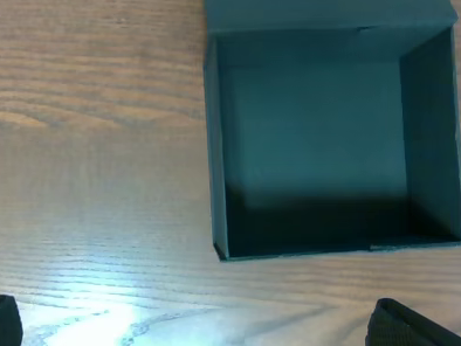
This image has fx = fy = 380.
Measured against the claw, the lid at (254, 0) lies right.
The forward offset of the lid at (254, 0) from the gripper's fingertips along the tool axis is 27.5 centimeters.
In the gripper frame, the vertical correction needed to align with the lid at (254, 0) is 7.0 centimeters up.
